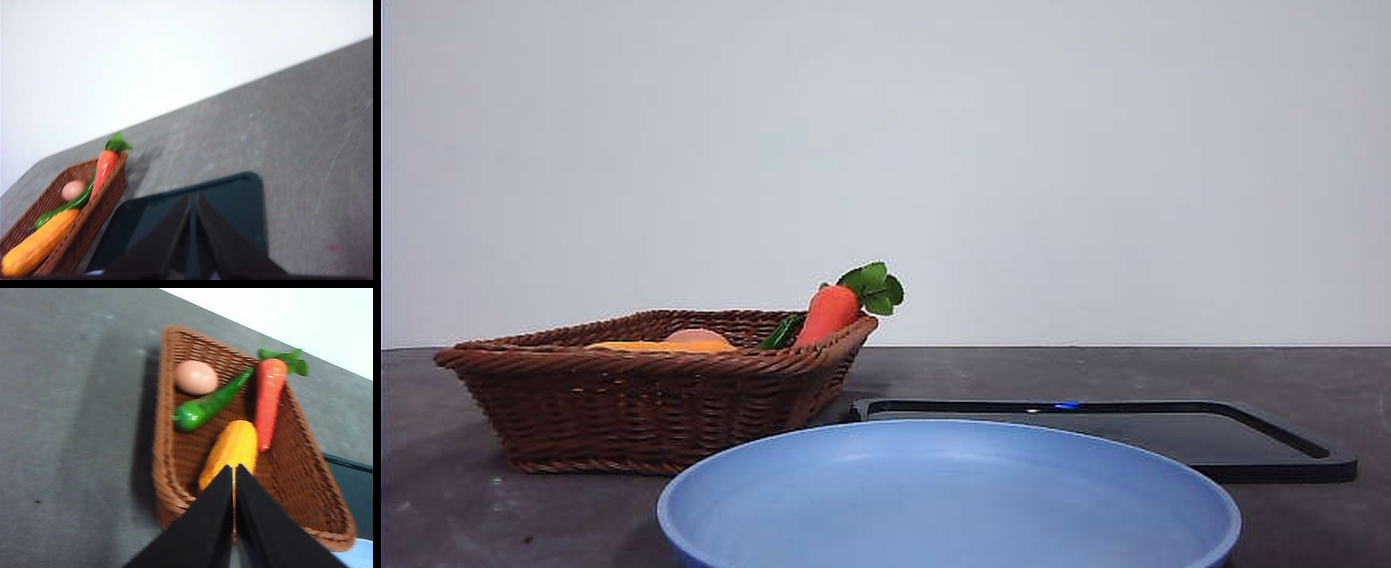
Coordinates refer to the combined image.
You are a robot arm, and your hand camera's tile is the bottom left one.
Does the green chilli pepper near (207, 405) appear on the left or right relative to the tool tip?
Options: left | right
left
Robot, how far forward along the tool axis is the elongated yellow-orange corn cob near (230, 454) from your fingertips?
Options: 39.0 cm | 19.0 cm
19.0 cm
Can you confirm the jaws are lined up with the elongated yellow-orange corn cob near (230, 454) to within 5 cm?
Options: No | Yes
No
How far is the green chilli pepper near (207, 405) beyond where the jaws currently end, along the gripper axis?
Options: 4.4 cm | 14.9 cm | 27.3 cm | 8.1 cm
27.3 cm
